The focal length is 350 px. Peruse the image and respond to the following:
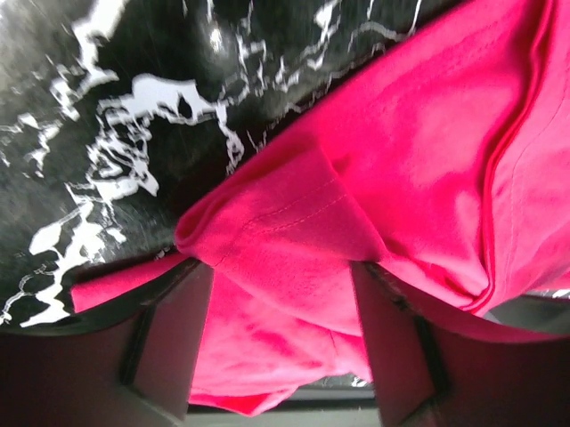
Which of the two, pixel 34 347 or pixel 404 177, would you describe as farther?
pixel 404 177

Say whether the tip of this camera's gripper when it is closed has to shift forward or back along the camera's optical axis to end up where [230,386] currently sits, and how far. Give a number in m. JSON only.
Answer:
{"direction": "forward", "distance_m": 0.061}

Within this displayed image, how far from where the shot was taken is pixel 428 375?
0.072 metres

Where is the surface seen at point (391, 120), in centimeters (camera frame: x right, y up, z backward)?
(4.0, 3.7, -13.3)

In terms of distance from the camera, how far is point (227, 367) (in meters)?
0.191

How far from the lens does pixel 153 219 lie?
13.4cm

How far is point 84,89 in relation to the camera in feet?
0.323

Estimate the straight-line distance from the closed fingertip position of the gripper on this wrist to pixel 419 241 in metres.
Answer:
0.062

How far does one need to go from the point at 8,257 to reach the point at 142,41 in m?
0.091

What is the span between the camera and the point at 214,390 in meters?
0.213

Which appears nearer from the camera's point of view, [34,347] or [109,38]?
[34,347]

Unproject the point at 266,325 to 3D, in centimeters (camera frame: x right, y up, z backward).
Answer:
(-1.0, -5.5, -17.6)

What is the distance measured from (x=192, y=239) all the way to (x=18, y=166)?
5.8 cm

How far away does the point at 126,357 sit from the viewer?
72 millimetres

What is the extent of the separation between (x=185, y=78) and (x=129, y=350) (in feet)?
0.256

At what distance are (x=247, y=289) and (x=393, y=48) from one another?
0.108 meters

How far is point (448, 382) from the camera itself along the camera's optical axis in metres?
0.064

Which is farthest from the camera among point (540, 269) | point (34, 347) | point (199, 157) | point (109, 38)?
point (540, 269)

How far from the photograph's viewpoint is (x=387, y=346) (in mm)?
102

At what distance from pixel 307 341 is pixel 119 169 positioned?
0.130 metres

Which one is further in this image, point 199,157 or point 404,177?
point 404,177

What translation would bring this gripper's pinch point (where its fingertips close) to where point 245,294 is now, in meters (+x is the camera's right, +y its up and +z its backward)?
(-0.017, -0.016, -0.009)

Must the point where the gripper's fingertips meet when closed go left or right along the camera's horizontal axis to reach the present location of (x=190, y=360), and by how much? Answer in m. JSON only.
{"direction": "left", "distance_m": 0.031}

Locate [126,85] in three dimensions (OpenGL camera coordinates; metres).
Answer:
(-0.047, 0.039, -0.102)

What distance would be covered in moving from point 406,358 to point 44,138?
4.68 inches

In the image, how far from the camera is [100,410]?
0.220ft

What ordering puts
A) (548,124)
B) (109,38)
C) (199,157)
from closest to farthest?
(109,38) → (199,157) → (548,124)
